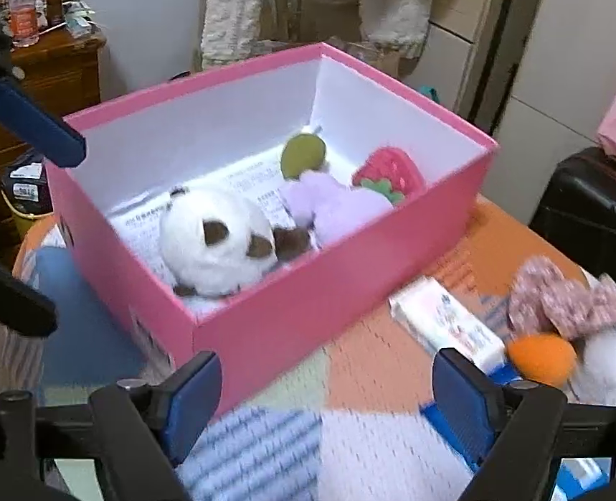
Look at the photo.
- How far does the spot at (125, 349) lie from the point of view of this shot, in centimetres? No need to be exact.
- 35cm.
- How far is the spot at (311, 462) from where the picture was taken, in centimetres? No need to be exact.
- 31cm.
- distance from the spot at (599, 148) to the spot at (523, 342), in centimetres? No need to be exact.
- 76cm.
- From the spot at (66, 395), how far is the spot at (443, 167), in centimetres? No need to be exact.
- 34cm.
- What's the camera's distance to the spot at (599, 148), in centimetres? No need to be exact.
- 94cm.
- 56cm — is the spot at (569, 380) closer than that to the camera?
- Yes.
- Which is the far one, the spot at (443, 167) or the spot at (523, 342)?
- The spot at (443, 167).
